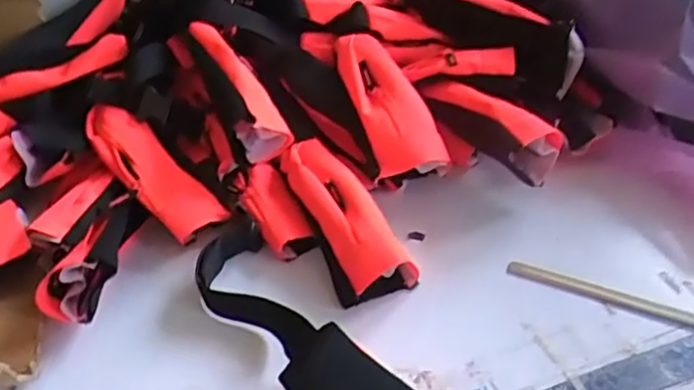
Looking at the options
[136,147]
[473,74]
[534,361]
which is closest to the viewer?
[534,361]

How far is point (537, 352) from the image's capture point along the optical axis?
0.633m

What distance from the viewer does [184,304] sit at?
2.278 feet

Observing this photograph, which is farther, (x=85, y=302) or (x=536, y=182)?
(x=536, y=182)

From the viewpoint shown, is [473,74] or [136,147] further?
[473,74]

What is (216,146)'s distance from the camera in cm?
79.1

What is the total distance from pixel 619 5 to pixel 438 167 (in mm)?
380

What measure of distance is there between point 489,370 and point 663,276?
23.7 cm

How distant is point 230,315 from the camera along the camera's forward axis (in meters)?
0.662

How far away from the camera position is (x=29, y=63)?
32.02 inches

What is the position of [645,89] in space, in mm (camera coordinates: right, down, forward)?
(392, -139, 846)

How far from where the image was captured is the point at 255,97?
0.735 m

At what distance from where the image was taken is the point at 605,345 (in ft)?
2.068

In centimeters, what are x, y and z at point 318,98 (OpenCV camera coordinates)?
(-3.5, -11.9, 79.9)

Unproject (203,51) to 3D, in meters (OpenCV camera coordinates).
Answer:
(-0.175, -0.175, 0.785)

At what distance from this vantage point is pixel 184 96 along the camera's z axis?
862mm

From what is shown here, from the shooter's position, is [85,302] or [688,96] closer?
[85,302]

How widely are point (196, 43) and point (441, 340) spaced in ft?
1.493

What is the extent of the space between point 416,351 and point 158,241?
1.048 ft

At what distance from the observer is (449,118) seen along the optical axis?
2.645ft

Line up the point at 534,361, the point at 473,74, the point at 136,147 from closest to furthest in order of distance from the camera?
the point at 534,361, the point at 136,147, the point at 473,74

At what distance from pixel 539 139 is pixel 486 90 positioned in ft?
0.462

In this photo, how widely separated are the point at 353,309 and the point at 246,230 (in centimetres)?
15.7
